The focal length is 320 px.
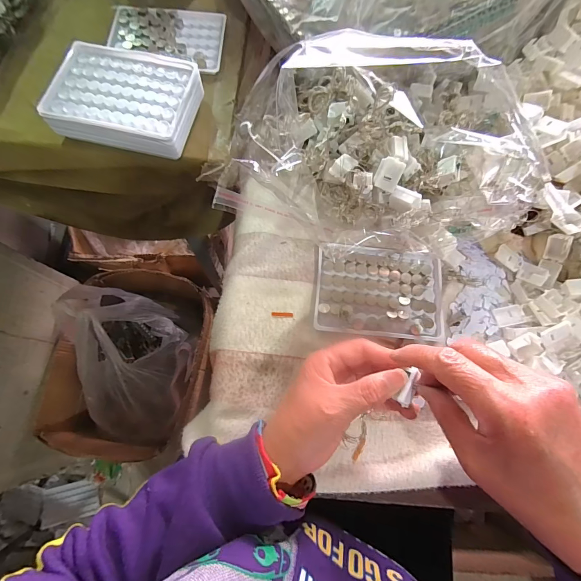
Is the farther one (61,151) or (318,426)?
(61,151)

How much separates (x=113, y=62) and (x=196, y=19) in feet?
0.427

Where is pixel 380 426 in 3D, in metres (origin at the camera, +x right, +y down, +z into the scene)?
(0.084, 0.126, 0.301)

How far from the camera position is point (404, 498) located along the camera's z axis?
0.298 m

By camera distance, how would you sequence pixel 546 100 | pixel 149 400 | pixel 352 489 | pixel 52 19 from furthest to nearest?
pixel 149 400, pixel 52 19, pixel 546 100, pixel 352 489

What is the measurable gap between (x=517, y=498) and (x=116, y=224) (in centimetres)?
52.9

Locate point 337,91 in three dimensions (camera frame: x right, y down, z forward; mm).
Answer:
(45, -191, 311)

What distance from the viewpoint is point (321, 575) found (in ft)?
0.765

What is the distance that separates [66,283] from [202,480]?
723 mm

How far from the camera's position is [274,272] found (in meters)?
0.337

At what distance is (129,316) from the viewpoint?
66.7 centimetres

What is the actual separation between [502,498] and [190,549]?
7.83 inches

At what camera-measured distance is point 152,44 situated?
1.220ft

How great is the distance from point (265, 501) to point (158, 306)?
587 millimetres

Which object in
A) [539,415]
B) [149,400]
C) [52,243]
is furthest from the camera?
[52,243]

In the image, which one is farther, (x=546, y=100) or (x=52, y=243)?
(x=52, y=243)

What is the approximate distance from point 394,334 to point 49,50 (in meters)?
0.506

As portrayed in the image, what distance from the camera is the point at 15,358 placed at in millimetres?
652

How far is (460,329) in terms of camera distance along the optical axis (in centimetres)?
33.1

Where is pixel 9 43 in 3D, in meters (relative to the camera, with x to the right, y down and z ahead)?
(-0.320, -0.281, 0.368)

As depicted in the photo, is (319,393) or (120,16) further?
(120,16)

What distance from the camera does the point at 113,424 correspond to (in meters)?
0.719

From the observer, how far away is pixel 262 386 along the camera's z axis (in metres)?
0.307
